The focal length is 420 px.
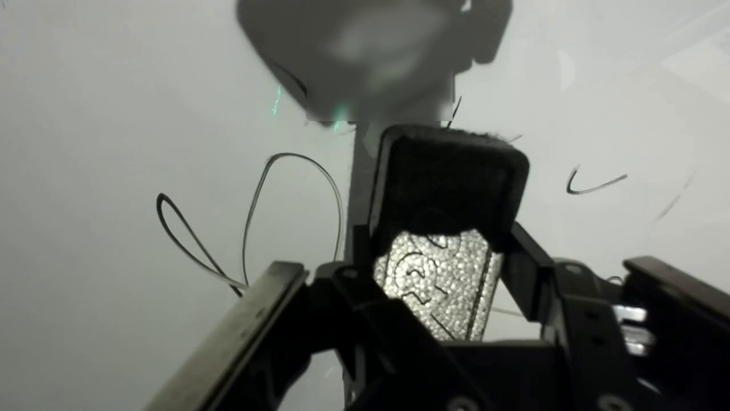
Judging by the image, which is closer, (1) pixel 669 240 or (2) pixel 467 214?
(2) pixel 467 214

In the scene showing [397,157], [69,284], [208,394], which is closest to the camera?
[208,394]

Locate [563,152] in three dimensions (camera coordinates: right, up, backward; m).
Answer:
(0.136, 0.036, -0.286)

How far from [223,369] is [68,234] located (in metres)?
0.204

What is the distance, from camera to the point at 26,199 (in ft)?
0.754

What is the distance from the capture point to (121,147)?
23.6cm

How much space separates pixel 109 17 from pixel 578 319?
0.872 feet

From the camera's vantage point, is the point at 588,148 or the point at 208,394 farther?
the point at 588,148

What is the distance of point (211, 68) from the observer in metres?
0.242

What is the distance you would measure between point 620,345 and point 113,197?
24.8cm

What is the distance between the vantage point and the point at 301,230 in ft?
0.852

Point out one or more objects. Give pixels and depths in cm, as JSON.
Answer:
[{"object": "greyish outer bar", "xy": [234, 337], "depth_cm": 9.4}]

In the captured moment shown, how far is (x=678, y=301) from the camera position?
0.355ft

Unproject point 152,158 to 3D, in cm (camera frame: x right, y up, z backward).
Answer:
(-12.1, 2.7, -23.9)

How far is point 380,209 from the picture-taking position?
0.158m

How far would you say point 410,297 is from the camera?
0.164 m

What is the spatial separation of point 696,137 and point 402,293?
0.271 m

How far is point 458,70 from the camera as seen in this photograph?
0.885 feet
